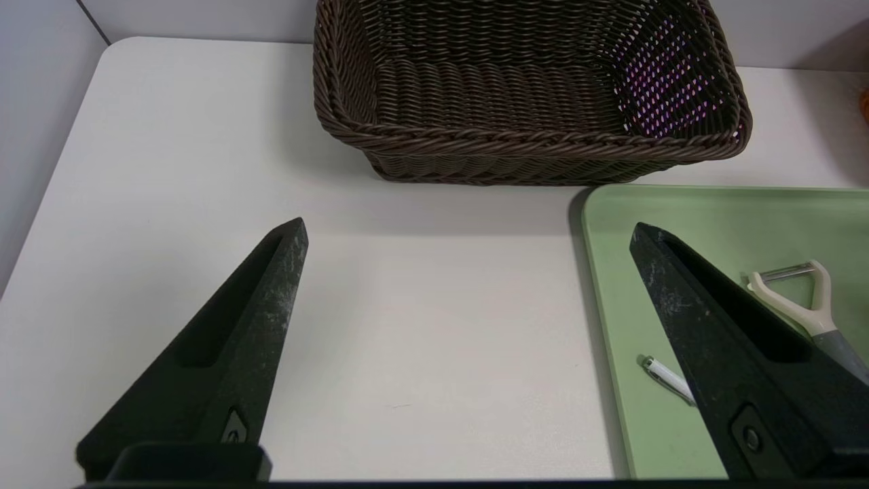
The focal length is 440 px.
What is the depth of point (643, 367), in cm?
31.5
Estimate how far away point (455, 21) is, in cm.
38.7
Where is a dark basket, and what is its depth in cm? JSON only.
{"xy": [484, 92], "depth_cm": 40.1}
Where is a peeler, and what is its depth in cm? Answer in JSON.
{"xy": [812, 318], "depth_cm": 33.2}
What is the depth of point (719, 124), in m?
0.305
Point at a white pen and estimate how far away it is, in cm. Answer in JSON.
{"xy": [662, 374], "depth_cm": 30.7}
